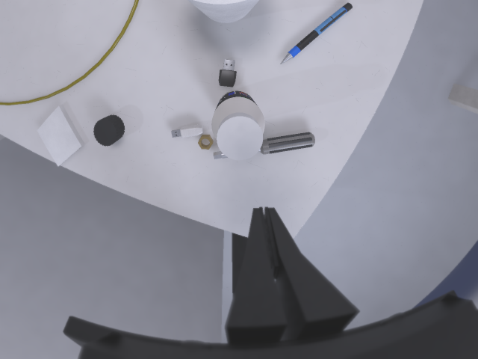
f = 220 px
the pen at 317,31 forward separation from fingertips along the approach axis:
18cm
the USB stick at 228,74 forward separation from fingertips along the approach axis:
18cm
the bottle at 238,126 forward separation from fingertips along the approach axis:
6cm
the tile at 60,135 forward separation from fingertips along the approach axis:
17cm
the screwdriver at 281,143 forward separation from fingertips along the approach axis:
17cm
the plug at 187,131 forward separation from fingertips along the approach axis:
17cm
